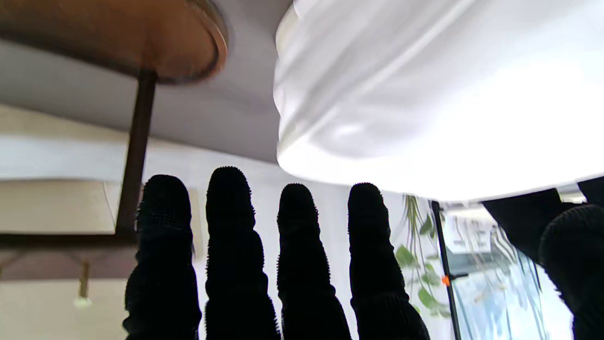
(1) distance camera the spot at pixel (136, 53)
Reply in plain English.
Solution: It's about 0.243 m away.
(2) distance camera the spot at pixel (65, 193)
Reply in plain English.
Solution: It's about 0.363 m away.
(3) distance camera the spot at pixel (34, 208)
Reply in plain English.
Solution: It's about 0.342 m away.
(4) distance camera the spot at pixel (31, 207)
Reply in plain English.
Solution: It's about 0.340 m away.
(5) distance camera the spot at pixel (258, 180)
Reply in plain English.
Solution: It's about 0.568 m away.
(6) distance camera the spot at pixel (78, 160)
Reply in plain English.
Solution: It's about 0.379 m away.
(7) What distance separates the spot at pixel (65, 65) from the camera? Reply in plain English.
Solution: It's about 0.268 m away.
